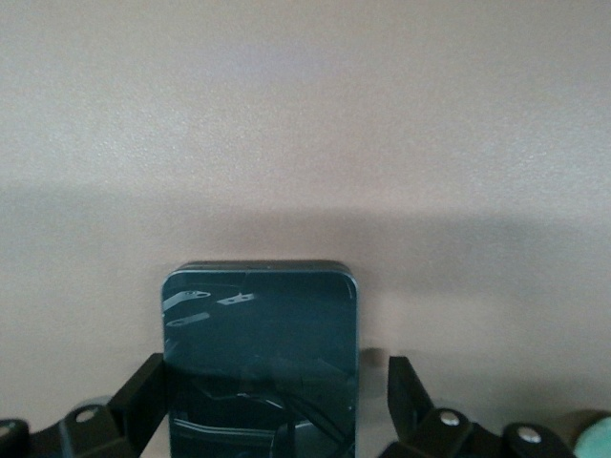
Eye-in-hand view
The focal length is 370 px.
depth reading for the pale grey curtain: not visible
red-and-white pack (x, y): red-and-white pack not visible
